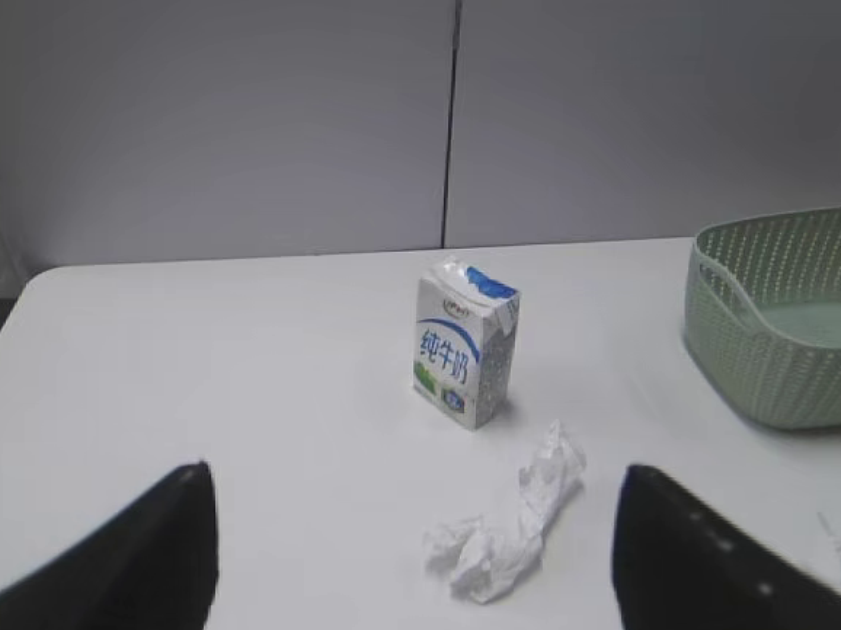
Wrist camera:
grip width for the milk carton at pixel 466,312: 2.7 inches.
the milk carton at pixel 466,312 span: 4.3 inches.
